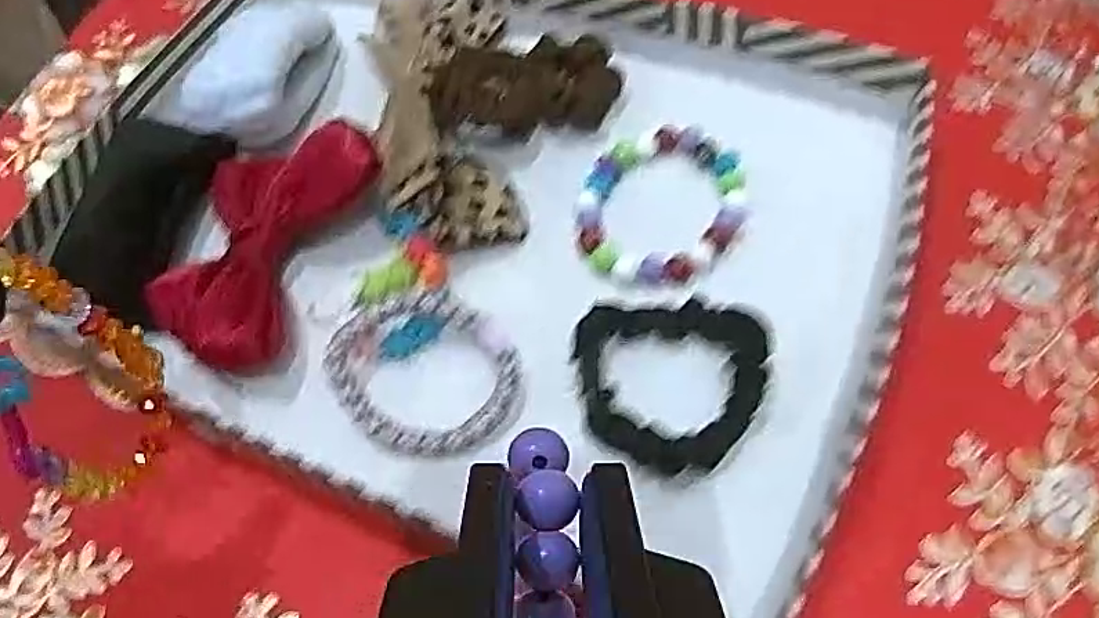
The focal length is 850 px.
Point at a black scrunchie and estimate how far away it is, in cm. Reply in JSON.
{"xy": [723, 326], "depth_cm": 27.1}
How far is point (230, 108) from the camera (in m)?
0.327
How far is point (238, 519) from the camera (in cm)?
26.5
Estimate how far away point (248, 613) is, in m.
0.246
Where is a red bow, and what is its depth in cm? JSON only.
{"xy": [216, 307], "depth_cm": 29.4}
